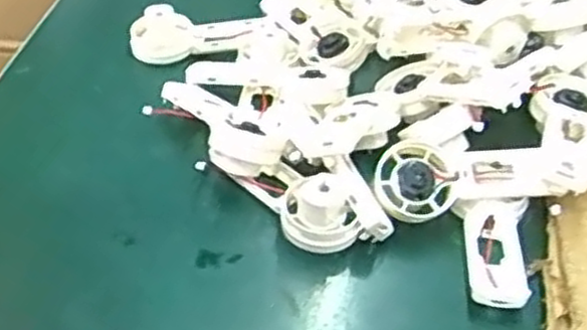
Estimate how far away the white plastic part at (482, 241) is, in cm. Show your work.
Endpoints: (491, 199), (491, 307)
Actual span ≈ 5.1 cm
Span in pixels = 307 − 199 = 108 px
Focal length ≈ 780 px
Depth = focal length × actual span ÷ span in pixels = 780 × 5.1 ÷ 108 = 36.8 cm
